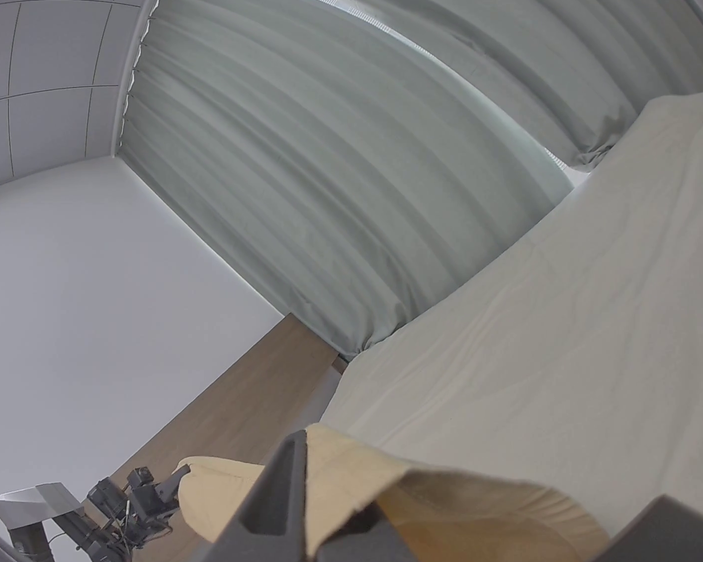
**Question:** Let me check the distance from the point at (342, 188) to the point at (438, 348).
A. 9 cm
B. 78 cm
C. 38 cm
D. 18 cm
**Answer:** B. 78 cm

**Question:** Can you tell me which is farther away, the point at (380, 374) or the point at (252, 179)?
A. the point at (252, 179)
B. the point at (380, 374)
**Answer:** A. the point at (252, 179)

**Question:** Is the point at (103, 109) in front of the point at (438, 348), as seen from the camera?
A. Yes
B. No
**Answer:** B. No

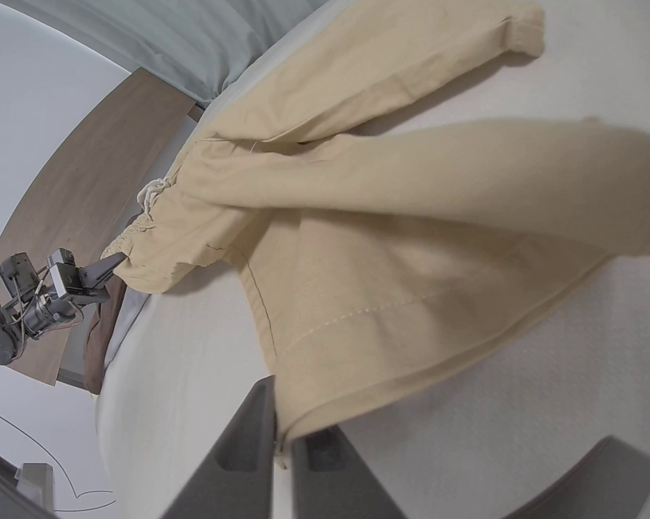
**Question:** Let me check the distance from the point at (408, 116) to the point at (391, 88).
A. 2 cm
B. 3 cm
**Answer:** A. 2 cm

**Question:** Can you tell me which is farther away, the point at (391, 88) or the point at (74, 303)?
A. the point at (391, 88)
B. the point at (74, 303)
**Answer:** B. the point at (74, 303)

**Question:** Is the point at (408, 116) in front of the point at (145, 432), as seen from the camera?
A. Yes
B. No
**Answer:** A. Yes

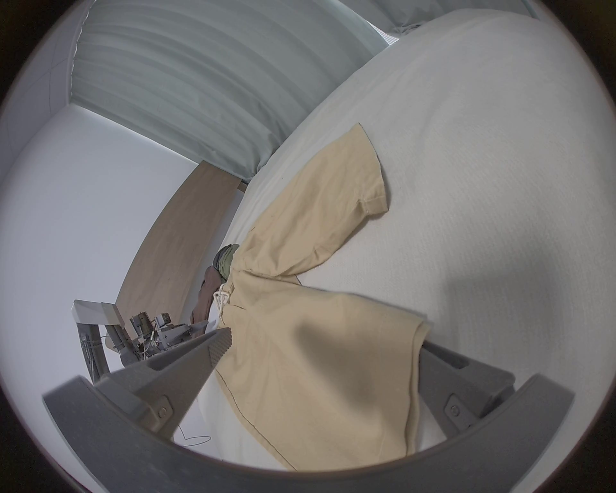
**Question:** Let me check the distance from the point at (311, 278) to the point at (277, 157).
A. 18 cm
B. 87 cm
C. 51 cm
D. 30 cm
**Answer:** B. 87 cm

**Question:** Can you tell me which is farther away, the point at (397, 292) or the point at (423, 315)?
A. the point at (397, 292)
B. the point at (423, 315)
**Answer:** A. the point at (397, 292)

**Question:** Is the point at (342, 145) in front of the point at (334, 112), as seen from the camera?
A. No
B. Yes
**Answer:** B. Yes

